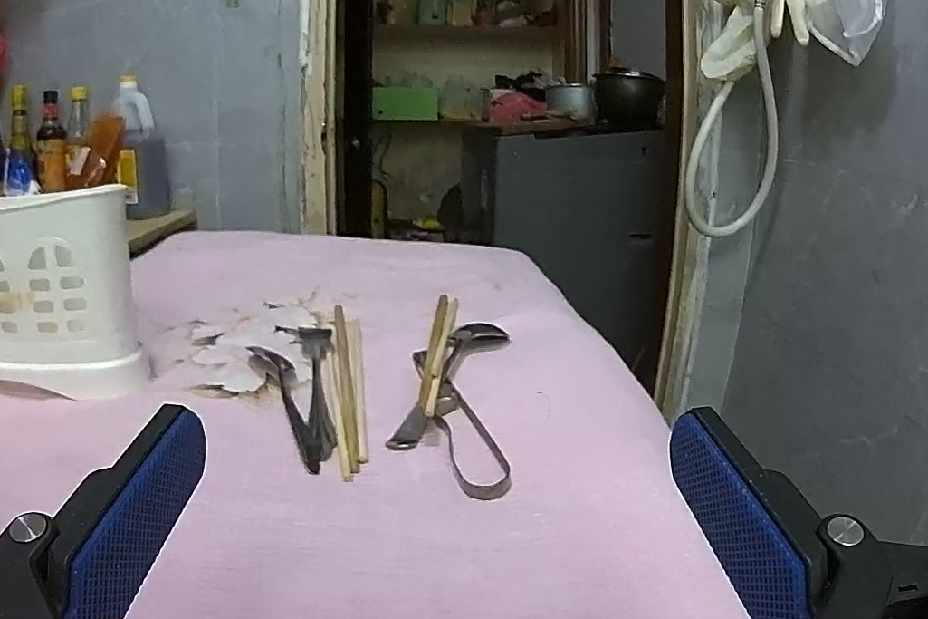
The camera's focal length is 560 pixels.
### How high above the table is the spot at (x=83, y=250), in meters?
0.090 metres

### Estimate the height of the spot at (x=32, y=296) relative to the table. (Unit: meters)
0.064 metres

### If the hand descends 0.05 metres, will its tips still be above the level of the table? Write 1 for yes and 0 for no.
1

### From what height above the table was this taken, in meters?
0.163 metres

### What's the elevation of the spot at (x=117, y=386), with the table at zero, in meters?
0.000 metres

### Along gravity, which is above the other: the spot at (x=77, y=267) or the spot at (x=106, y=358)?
The spot at (x=77, y=267)

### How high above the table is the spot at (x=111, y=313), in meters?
0.048 metres

